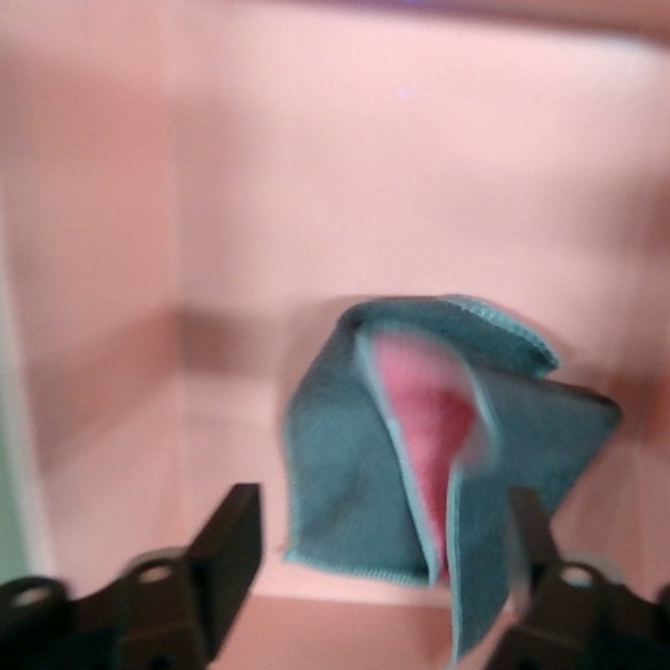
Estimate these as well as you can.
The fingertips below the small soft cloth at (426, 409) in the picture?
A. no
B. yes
B
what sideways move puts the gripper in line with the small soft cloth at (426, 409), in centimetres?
right by 1.1 cm
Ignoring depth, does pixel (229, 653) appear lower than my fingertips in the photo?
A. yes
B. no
A
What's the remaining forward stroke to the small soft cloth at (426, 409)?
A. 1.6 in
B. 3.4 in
B
